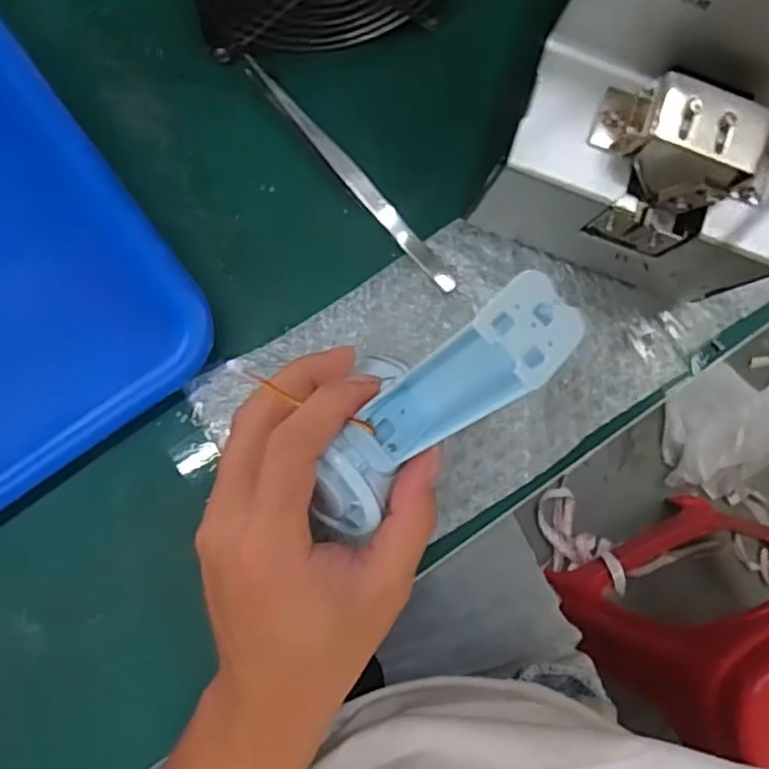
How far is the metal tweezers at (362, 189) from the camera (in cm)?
33.5
